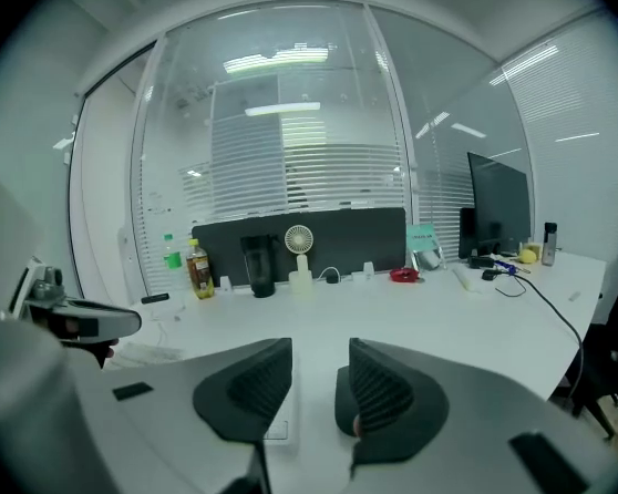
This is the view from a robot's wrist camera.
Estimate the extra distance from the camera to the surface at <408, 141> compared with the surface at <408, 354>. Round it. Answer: 50 centimeters
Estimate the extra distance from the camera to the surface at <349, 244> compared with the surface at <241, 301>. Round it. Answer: 9 centimeters
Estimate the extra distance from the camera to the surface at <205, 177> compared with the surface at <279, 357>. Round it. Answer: 53 centimeters
